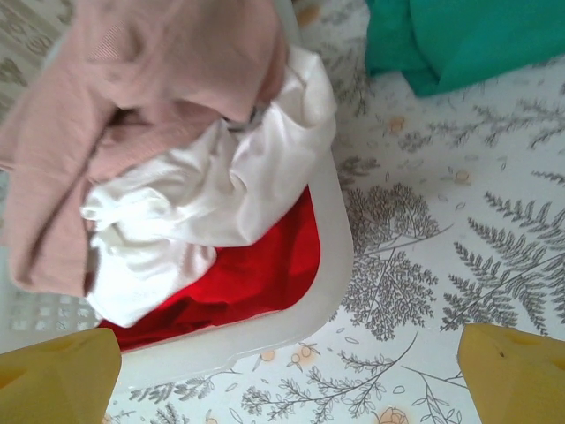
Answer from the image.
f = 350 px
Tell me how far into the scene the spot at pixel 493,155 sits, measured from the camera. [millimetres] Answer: The spot at pixel 493,155 sits about 225 mm away.
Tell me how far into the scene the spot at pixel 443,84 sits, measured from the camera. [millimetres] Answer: The spot at pixel 443,84 sits about 244 mm away.
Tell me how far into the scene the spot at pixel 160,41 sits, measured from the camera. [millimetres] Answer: The spot at pixel 160,41 sits about 109 mm away.
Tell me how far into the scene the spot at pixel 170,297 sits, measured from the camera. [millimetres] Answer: The spot at pixel 170,297 sits about 205 mm away.
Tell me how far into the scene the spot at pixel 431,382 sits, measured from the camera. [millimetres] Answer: The spot at pixel 431,382 sits about 197 mm away.
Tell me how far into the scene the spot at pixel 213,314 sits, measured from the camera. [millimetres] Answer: The spot at pixel 213,314 sits about 193 mm away.
